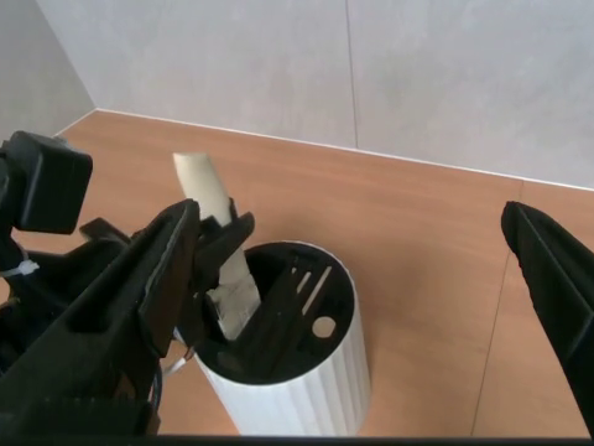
Between the spot at pixel (166, 87) and the white slotted holder seen at (329, 363), the object deeper in the scene is the spot at pixel (166, 87).
The depth of the spot at pixel (446, 52) is sixty-two centimetres.
The camera is separated from the spot at pixel (512, 185) by sixty-nine centimetres.
